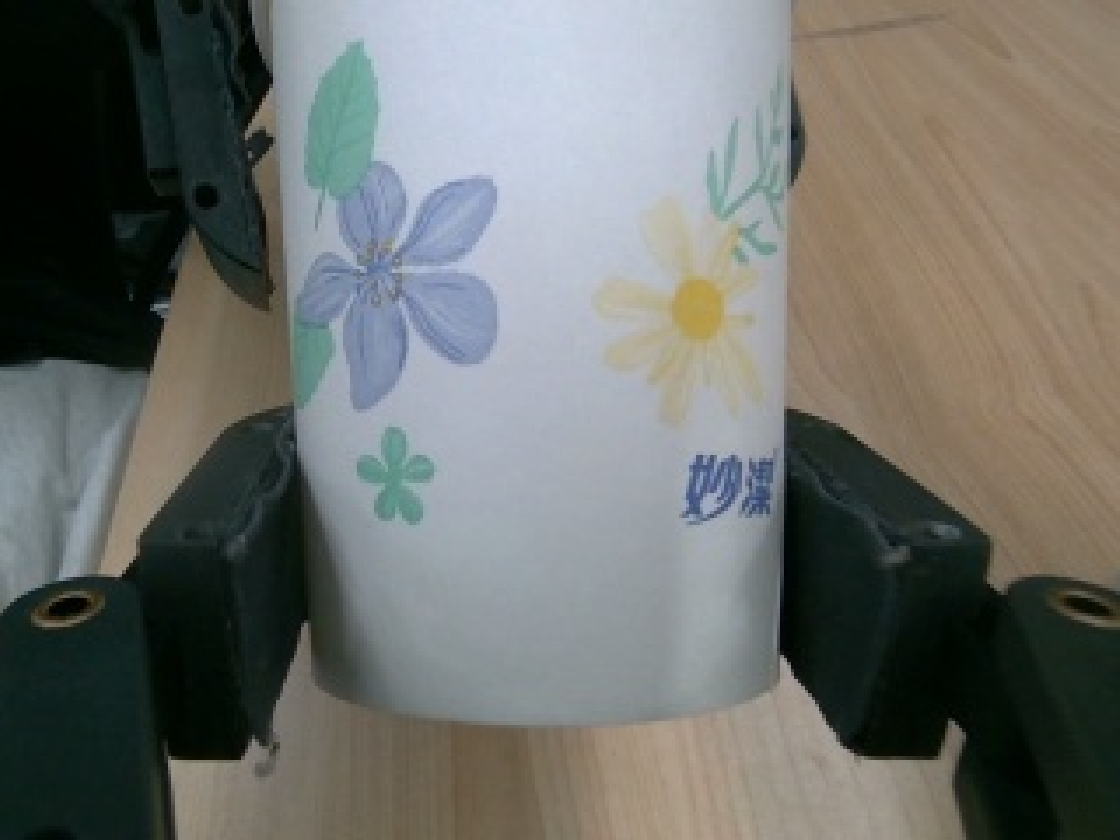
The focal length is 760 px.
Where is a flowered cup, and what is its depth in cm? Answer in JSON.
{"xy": [533, 145], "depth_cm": 6.4}
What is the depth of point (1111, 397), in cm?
23.6
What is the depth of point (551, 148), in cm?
6.4
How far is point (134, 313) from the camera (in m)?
0.34
